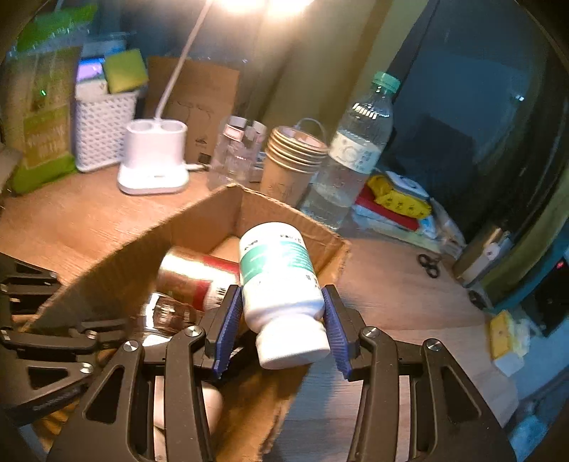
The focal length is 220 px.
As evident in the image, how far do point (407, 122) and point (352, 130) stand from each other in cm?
38.3

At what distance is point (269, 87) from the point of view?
356mm

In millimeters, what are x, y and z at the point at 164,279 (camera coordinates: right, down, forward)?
(-75, 31, 126)

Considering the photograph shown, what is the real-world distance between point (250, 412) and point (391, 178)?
40.8cm

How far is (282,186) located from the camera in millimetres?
272

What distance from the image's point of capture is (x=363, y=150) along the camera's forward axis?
23.0 cm

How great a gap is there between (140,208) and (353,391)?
12.03 inches

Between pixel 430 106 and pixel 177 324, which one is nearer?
pixel 177 324

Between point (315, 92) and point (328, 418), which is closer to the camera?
point (328, 418)

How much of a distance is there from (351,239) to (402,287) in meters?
0.11

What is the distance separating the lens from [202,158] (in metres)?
0.33

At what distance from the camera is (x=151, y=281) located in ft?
0.49

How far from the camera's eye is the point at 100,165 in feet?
0.78

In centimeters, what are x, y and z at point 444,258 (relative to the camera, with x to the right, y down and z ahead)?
(37.9, 6.0, 40.5)

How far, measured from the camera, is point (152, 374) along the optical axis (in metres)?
0.06

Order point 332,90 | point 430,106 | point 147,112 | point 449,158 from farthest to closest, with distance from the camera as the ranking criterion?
point 449,158, point 430,106, point 332,90, point 147,112

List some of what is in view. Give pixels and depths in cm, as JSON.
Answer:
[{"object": "white bottle", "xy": [280, 280], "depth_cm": 10.0}]

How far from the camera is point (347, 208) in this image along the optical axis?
0.965ft
